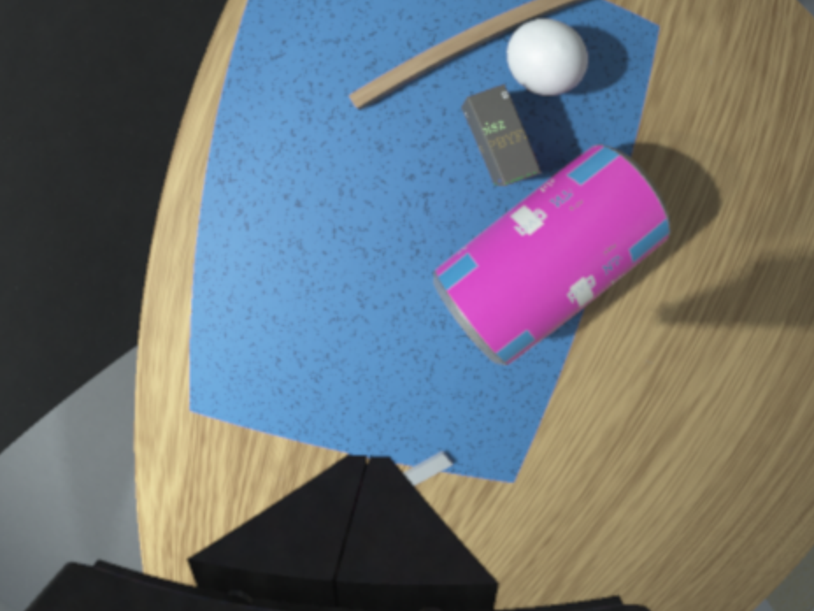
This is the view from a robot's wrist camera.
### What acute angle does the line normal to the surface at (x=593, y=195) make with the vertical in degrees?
36

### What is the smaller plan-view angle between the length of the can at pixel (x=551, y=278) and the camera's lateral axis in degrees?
41

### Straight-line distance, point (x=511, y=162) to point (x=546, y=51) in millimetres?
62

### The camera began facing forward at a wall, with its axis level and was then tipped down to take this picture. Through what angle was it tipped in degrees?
73

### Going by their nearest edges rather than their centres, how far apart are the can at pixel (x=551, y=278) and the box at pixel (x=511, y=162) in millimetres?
6

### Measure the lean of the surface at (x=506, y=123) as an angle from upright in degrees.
90

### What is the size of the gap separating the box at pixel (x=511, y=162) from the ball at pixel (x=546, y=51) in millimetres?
12

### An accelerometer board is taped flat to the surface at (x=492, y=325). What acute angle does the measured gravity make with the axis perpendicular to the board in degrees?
2

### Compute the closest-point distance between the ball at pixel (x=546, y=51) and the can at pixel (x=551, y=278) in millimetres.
34

